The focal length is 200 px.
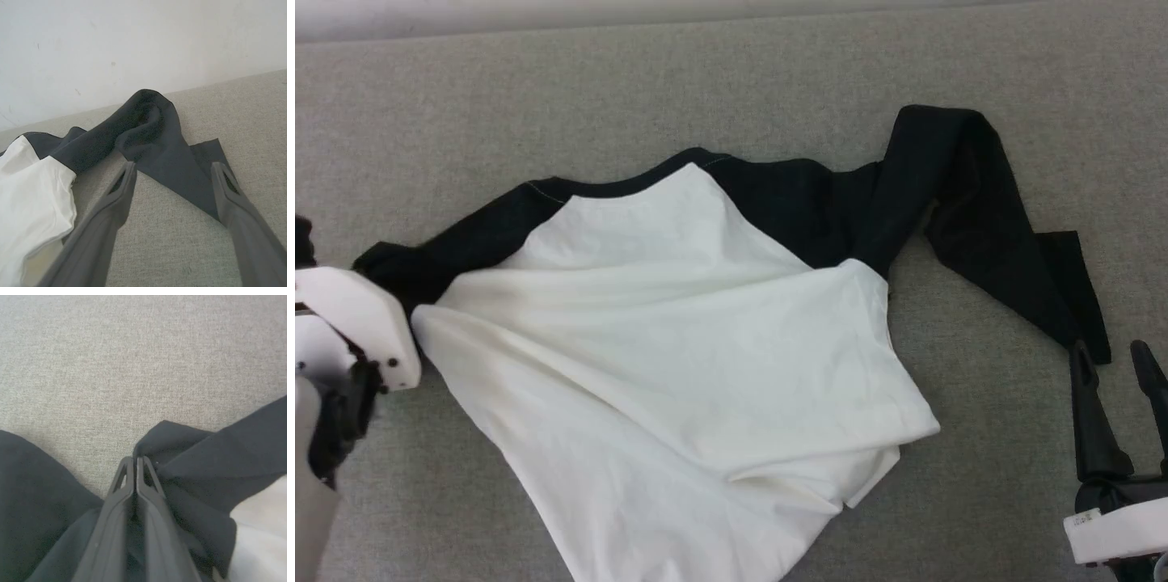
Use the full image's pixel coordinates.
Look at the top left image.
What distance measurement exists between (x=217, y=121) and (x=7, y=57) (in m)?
0.53

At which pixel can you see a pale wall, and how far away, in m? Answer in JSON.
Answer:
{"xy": [80, 39], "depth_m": 0.464}

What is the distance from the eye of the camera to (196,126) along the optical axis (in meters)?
0.26

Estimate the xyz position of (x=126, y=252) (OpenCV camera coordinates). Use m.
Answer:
(-0.014, 0.089, 0.163)

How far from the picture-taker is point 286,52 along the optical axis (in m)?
0.41

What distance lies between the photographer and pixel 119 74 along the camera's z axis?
1.669ft

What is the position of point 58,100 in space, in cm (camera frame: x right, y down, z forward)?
(-23.5, -12.0, 58.8)

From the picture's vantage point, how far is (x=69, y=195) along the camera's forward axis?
210 mm

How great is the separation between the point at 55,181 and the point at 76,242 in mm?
161

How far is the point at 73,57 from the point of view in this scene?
0.49m

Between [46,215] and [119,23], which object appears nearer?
[46,215]

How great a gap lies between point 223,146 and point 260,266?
174 millimetres

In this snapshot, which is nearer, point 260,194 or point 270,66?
point 260,194

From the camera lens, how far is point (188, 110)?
0.30 metres

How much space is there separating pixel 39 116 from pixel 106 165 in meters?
0.48

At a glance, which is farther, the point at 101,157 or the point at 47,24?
the point at 47,24

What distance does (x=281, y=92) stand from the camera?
0.27 meters

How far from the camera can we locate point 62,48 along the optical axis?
48.4 centimetres
